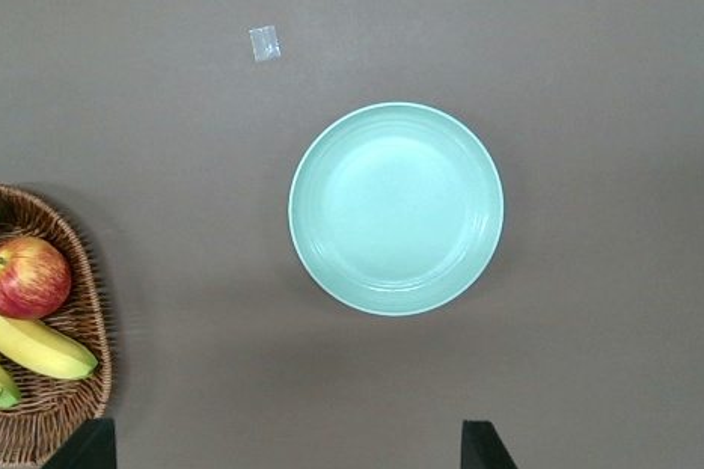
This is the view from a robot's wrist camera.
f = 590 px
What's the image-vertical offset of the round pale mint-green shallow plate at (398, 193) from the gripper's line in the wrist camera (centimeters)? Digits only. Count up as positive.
4.5

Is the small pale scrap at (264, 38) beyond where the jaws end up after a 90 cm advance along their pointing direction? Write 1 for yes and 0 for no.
0

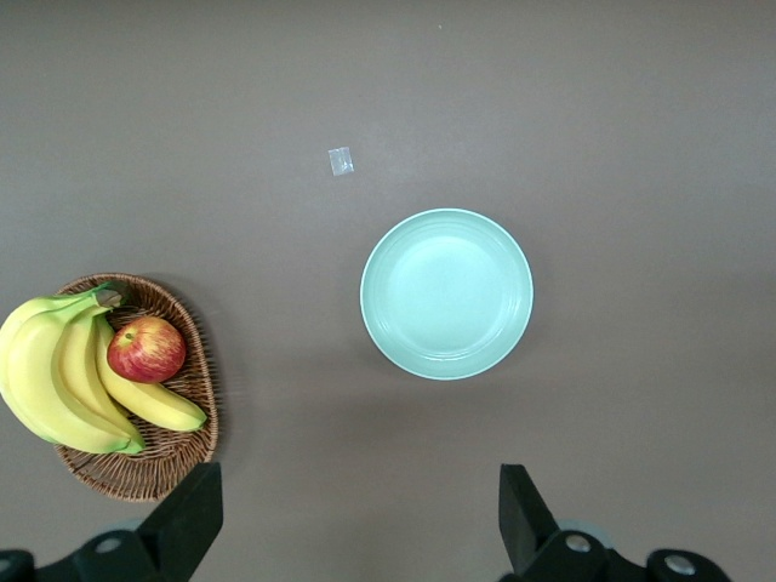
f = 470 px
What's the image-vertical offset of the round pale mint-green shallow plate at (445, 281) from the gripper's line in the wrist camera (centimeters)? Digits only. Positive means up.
4.5

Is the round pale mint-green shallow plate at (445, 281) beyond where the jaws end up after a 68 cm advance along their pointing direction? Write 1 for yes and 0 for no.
0

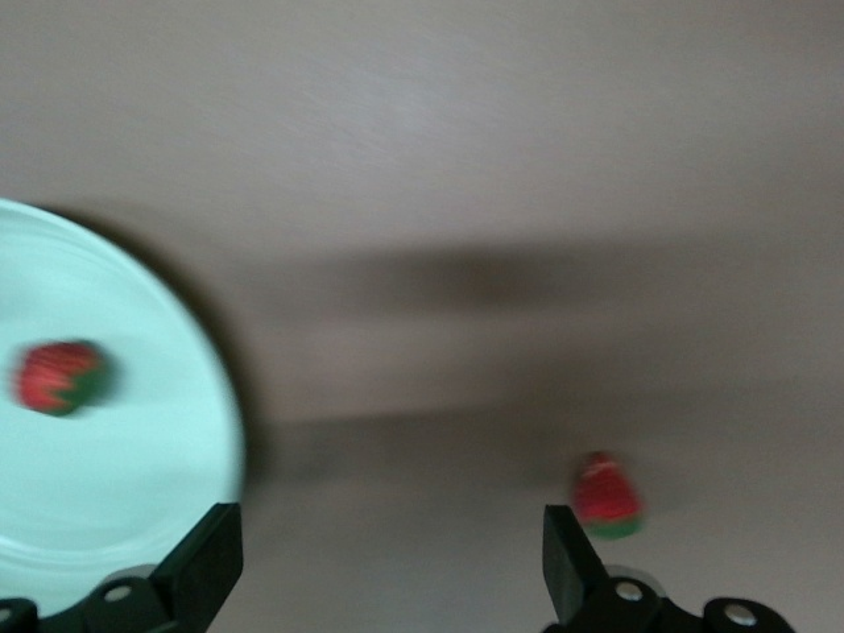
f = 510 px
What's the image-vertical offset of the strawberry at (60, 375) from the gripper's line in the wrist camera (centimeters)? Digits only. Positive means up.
3.7

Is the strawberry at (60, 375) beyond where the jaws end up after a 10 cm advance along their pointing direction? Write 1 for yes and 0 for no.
0

